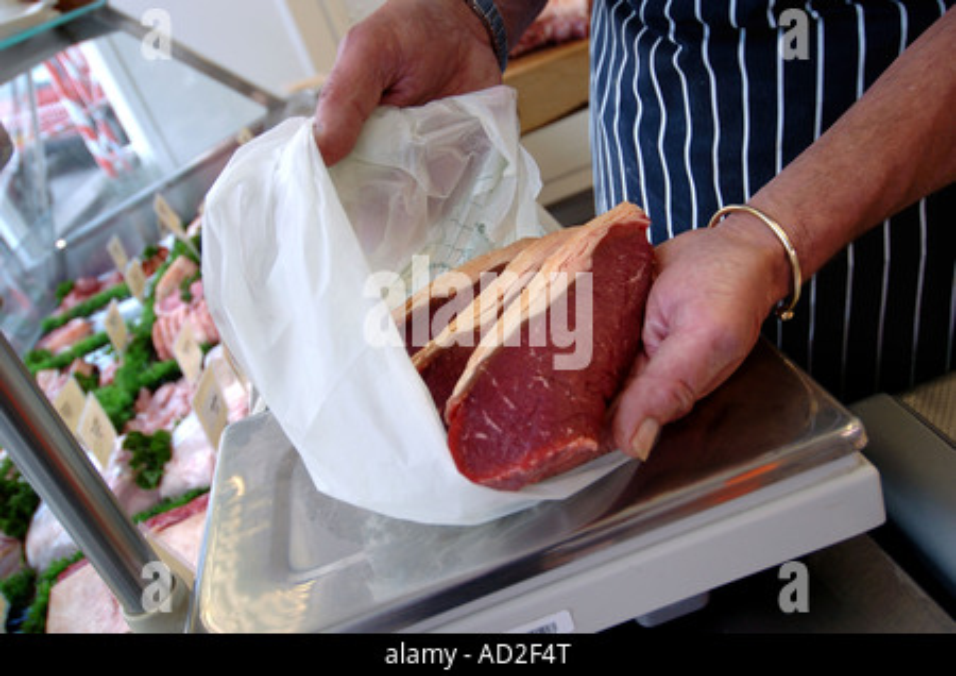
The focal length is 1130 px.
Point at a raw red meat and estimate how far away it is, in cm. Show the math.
Position in the image: (525, 356)
Endpoints: (481, 483), (640, 211)
Size in the image = sqrt((640 - 481)**2 + (483 - 211)**2) = 315 px
True size ~ 17.0 cm
Depth = focal length * true size / size in the image = 1130 * 17.0 / 315 = 61.0 cm
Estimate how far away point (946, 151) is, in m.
0.679
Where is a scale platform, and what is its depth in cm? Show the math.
Position in the image: (540, 553)
Endpoints: (196, 579), (878, 477)
Size in the image = sqrt((878 - 196)**2 + (579 - 477)**2) = 690 px
True size ~ 35.6 cm
Depth = focal length * true size / size in the image = 1130 * 35.6 / 690 = 58.3 cm
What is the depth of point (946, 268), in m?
0.813
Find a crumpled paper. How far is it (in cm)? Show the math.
Position in the image: (347, 279)
Endpoints: (364, 126), (372, 509)
Size in the image = sqrt((372 - 364)**2 + (509 - 126)**2) = 383 px
True size ~ 21.5 cm
Depth = focal length * true size / size in the image = 1130 * 21.5 / 383 = 63.4 cm
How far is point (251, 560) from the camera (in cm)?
62.3
